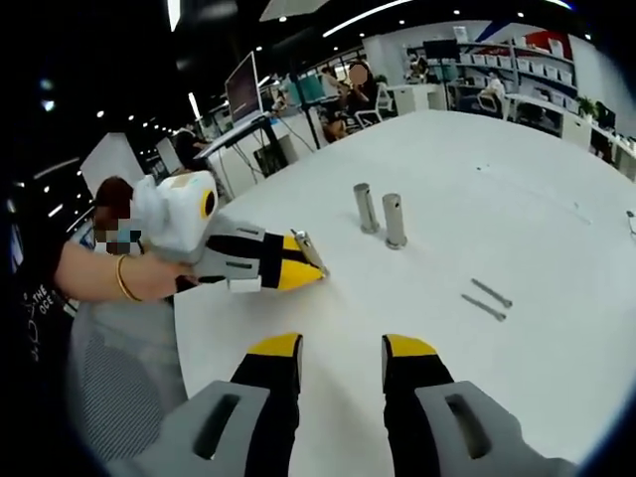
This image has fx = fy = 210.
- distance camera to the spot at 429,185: 319 mm.
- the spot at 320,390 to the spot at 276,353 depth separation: 61 mm.
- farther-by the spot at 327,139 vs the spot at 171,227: 1990 mm.
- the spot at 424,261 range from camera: 215 mm.
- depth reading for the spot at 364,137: 615 mm.
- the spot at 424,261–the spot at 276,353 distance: 184 mm.
